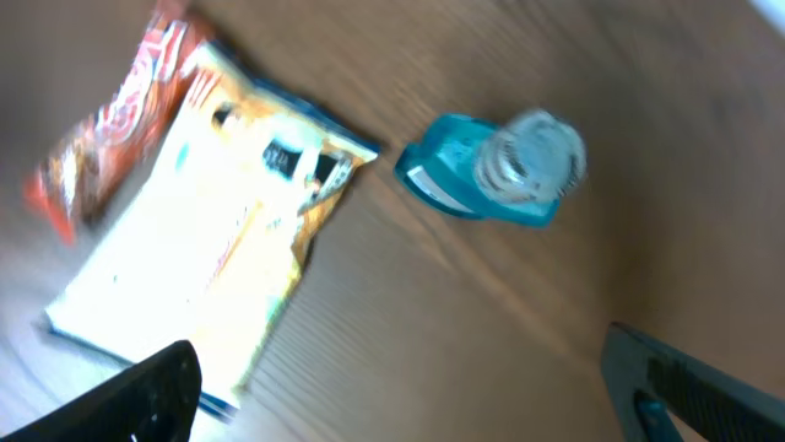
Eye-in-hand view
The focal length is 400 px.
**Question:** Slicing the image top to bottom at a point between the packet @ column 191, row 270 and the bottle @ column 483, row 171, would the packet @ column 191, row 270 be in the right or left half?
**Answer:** left

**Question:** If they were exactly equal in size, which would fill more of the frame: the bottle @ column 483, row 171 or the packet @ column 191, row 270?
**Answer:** the bottle

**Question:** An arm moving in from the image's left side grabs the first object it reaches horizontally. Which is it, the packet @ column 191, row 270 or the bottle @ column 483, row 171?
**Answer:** the packet

